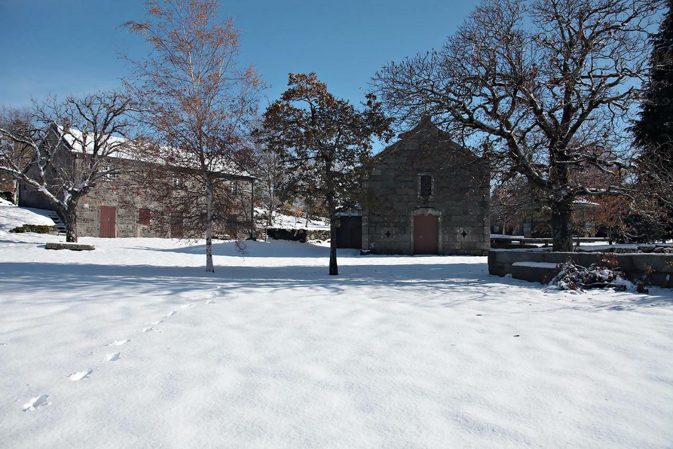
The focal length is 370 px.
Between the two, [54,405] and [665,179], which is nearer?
[54,405]

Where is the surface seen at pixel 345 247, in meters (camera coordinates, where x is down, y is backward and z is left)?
(1.53, -24.58, -0.61)

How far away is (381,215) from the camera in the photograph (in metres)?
15.1

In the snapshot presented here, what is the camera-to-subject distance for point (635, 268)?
8.11 m

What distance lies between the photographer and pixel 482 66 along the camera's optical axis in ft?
34.0

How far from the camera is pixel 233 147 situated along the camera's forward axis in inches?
444

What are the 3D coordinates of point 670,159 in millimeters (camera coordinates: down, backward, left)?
(-2087, -12016, -10782)

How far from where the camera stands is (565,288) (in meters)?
7.80

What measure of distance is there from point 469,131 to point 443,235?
9981 millimetres

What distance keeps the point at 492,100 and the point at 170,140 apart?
9.42m

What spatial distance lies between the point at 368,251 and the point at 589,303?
1424cm

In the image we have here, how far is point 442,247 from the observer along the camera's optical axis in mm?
20625

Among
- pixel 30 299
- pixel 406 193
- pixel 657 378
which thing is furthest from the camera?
pixel 406 193

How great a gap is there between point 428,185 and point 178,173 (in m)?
13.7

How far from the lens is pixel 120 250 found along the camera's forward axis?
17.5 metres

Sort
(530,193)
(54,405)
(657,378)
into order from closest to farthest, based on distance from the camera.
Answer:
(54,405), (657,378), (530,193)

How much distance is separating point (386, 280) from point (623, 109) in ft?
26.4

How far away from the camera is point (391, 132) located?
476 inches

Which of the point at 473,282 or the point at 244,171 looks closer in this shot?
the point at 473,282

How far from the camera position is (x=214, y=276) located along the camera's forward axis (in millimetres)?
10836

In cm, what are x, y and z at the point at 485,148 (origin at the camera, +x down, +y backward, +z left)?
(-227, -1118, -446)

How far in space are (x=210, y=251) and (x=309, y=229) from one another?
14.8 m

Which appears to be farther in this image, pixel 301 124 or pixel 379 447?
pixel 301 124
